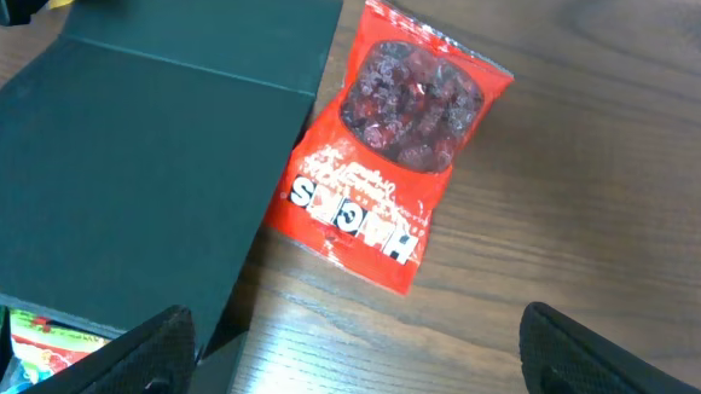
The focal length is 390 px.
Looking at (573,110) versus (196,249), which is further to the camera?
(573,110)

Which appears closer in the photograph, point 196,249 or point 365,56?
point 196,249

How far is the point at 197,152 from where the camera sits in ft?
0.80

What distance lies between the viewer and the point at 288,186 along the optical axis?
0.838 feet

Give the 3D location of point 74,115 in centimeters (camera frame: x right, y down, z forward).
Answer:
(-17.8, -5.3, 25.1)

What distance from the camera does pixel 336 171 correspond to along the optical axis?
24.5 centimetres

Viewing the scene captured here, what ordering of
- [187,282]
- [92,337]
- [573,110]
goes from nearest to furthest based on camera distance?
[187,282], [92,337], [573,110]

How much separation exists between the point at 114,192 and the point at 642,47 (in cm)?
36.4

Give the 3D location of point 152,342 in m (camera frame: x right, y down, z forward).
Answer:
(-0.040, 0.029, 0.078)

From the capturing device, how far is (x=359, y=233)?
0.25 meters

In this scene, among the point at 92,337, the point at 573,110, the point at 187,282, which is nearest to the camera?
the point at 187,282

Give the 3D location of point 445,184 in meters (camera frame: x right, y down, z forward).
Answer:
(0.060, -0.008, 0.248)

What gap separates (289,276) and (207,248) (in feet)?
0.23

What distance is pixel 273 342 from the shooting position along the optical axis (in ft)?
0.86

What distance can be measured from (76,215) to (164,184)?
48 millimetres

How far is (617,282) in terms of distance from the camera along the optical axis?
25.8 cm

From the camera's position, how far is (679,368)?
0.822 feet

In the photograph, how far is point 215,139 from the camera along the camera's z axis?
0.25 meters

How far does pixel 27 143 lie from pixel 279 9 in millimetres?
187

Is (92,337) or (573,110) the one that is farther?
(573,110)

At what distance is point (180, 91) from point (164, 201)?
0.09 m

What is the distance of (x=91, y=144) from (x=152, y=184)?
52 mm

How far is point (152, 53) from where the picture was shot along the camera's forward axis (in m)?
0.29
